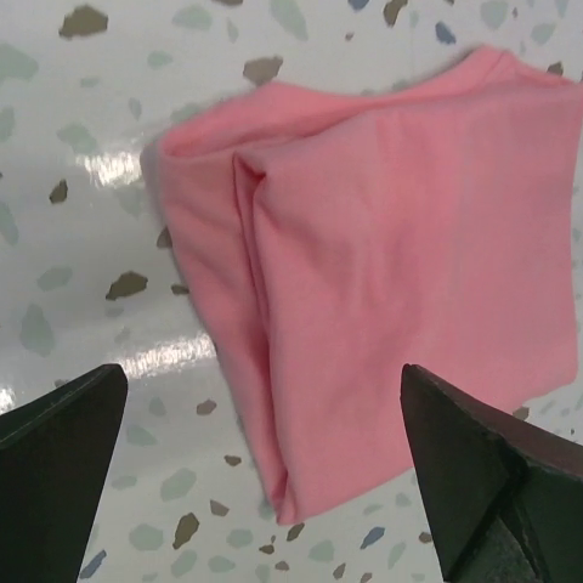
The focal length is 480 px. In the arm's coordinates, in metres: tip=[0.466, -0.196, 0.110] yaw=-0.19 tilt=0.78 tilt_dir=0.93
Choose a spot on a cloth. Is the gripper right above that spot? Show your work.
Cloth: pixel (358, 237)
Where the gripper would land: (194, 319)
Gap right in the image ≈ 0.073 m
Gap up in the image ≈ 0.039 m
Image right, in the arm's axes = (cos(yaw), sin(yaw)) = (cos(-0.19), sin(-0.19)) = (0.982, -0.189)
Image up, in the arm's axes = (-sin(yaw), cos(yaw)) = (0.189, 0.982)
Move = gap right × image right + gap up × image up = 0.073 × (0.982, -0.189) + 0.039 × (0.189, 0.982) = (0.079, 0.025) m
Target = tip + move = (0.466, -0.196) + (0.079, 0.025) = (0.545, -0.171) m
Distance to move = √(0.079² + 0.025²) = 0.083 m
Lined up (within 0.02 m)? 0.083 ≥ 0.02, so no
